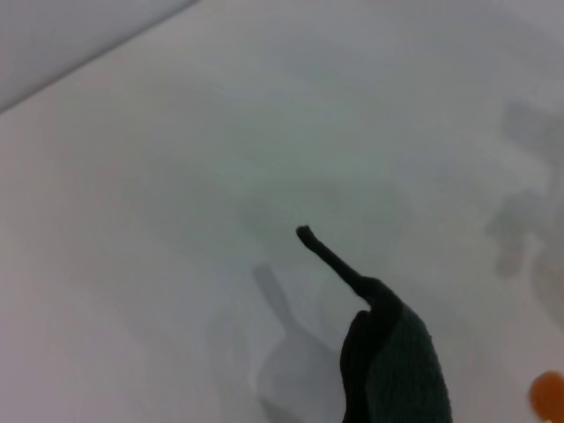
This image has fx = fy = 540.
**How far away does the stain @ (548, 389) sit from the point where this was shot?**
~27 cm

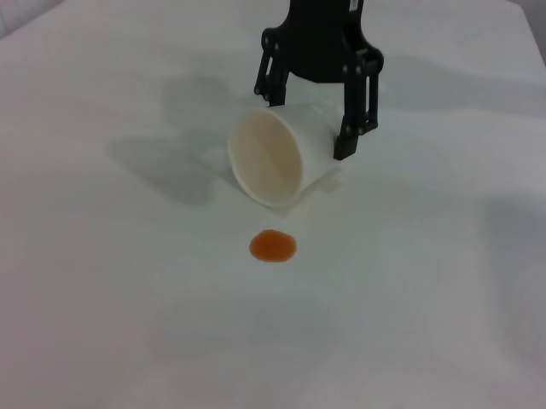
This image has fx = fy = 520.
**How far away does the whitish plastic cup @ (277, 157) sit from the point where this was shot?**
~38 cm

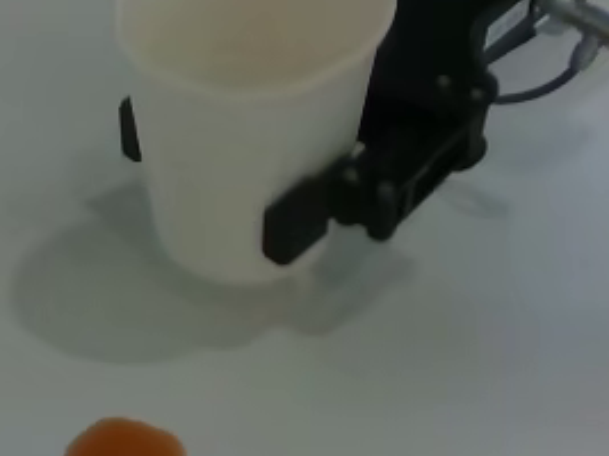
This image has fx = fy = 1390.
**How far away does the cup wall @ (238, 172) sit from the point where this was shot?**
~35 cm

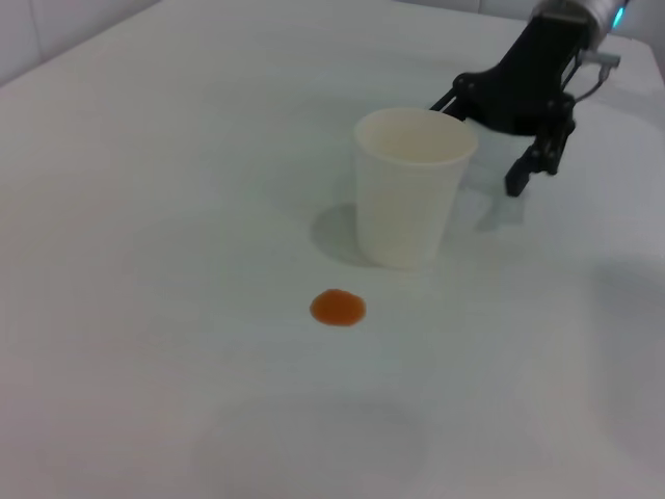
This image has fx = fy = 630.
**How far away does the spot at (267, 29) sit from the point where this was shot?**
~73 cm

